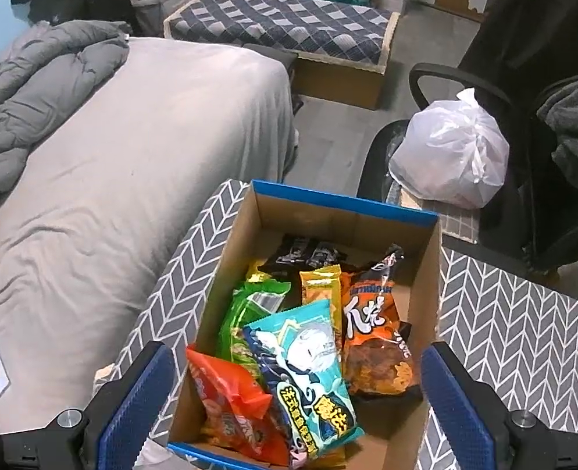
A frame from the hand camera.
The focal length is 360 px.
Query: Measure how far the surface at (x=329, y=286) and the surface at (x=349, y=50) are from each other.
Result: Somewhere around 135.2 cm.
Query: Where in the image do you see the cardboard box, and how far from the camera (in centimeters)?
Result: (x=426, y=321), 34.9 cm
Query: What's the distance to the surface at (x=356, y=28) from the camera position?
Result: Approximately 142.3 cm.
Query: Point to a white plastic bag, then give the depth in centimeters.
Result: (x=452, y=156), 66.6 cm
